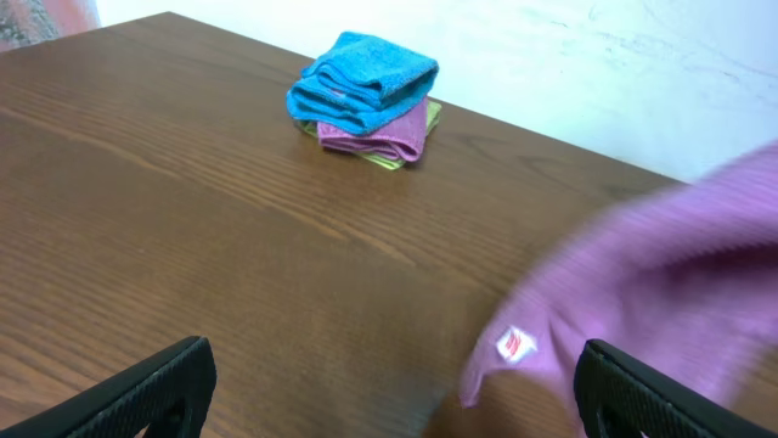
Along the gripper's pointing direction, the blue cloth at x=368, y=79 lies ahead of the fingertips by 33.4cm.
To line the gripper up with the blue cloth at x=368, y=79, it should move 2.3cm left and 2.6cm up.
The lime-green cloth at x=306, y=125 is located 37.3cm from the end effector's fingertips.
